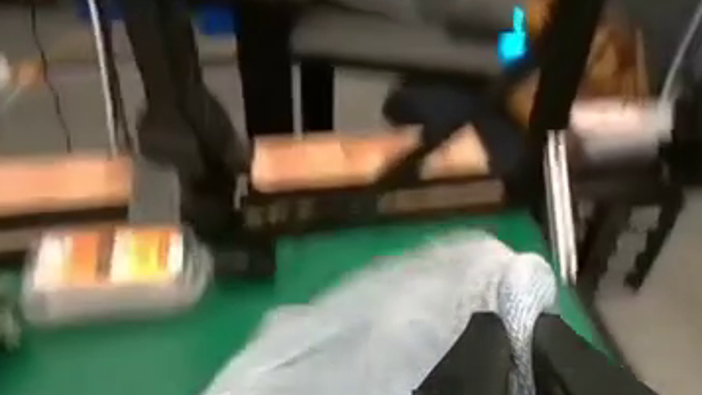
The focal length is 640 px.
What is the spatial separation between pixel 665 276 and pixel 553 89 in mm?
1571

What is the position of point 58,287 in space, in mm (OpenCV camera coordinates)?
(-257, 82, 600)

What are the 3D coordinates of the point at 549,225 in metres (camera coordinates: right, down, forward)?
(0.237, 0.032, 0.734)

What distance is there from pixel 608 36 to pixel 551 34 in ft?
2.93

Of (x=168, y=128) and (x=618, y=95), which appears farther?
(x=618, y=95)

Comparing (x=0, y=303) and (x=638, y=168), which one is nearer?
(x=0, y=303)

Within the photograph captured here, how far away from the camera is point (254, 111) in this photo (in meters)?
1.06

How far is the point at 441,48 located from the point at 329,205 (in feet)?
1.16

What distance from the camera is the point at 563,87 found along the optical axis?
2.085ft

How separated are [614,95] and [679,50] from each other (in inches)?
7.04

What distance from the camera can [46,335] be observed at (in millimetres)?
614

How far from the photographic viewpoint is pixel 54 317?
617 mm

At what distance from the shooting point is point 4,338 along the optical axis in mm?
593

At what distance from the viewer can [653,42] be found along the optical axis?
129.7cm

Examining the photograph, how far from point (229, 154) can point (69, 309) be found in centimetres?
20.2

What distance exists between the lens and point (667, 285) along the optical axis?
1903 millimetres

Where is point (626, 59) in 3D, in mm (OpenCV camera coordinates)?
(607, -305, 1353)

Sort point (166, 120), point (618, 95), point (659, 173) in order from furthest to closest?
1. point (618, 95)
2. point (659, 173)
3. point (166, 120)

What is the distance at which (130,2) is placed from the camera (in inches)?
20.32

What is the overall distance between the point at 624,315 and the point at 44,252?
5.366 feet

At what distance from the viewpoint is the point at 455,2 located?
3.347ft

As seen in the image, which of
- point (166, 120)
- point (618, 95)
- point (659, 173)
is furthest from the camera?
point (618, 95)
